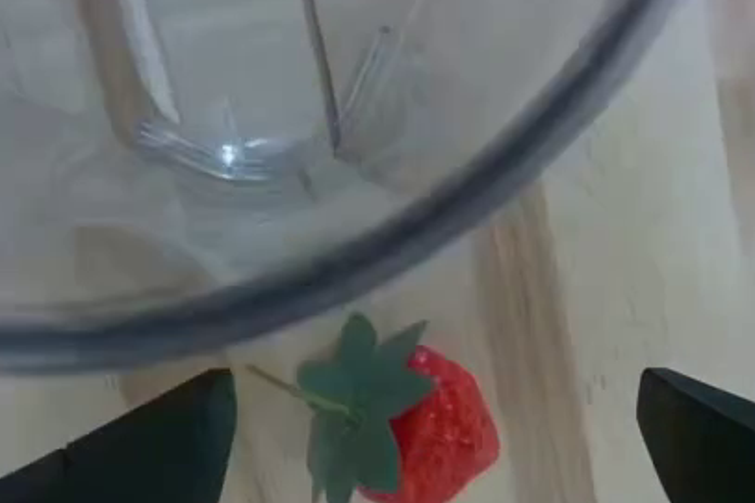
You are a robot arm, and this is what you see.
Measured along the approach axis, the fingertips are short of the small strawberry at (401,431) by 1.1 cm.
